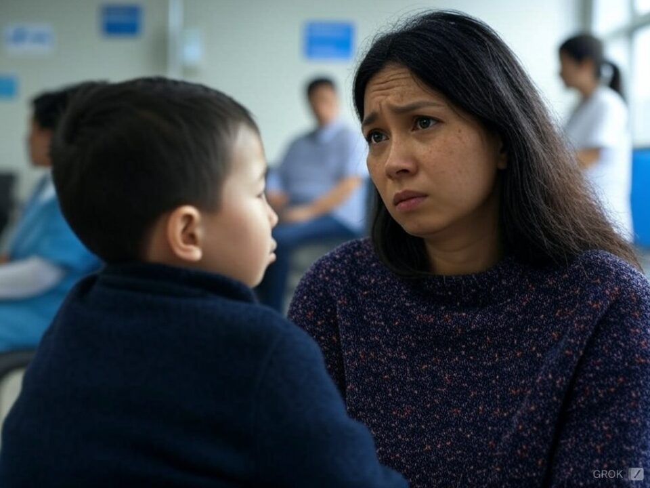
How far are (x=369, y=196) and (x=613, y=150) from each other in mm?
989

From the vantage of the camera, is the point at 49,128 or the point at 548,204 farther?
the point at 49,128

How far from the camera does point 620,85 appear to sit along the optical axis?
352 centimetres

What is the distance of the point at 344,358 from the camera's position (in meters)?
1.13

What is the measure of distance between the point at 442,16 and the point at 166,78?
1.58 feet

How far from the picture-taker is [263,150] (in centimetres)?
79

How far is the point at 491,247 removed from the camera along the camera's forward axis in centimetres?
114

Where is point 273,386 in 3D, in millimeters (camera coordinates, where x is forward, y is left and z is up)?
(649, 40, -111)

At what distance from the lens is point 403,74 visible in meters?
1.08

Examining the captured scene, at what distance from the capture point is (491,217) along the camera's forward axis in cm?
115

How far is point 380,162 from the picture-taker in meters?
1.11

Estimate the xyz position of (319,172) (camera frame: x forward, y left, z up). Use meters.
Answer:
(4.63, 0.03, 0.40)

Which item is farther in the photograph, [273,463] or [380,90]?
[380,90]

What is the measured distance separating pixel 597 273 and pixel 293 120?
196 inches

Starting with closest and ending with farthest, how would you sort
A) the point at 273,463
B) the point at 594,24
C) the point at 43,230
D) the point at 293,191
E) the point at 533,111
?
the point at 273,463
the point at 533,111
the point at 43,230
the point at 293,191
the point at 594,24

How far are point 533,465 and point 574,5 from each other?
18.1 feet

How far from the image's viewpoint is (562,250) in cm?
104

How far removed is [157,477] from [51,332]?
20 cm

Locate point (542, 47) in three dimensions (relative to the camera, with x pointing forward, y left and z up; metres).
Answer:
(5.82, -1.53, 1.38)

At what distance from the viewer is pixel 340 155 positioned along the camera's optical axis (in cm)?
457

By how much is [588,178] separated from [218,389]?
2.43ft

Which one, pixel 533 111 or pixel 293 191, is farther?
pixel 293 191

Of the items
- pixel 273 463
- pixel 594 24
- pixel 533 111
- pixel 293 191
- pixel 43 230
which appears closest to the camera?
pixel 273 463
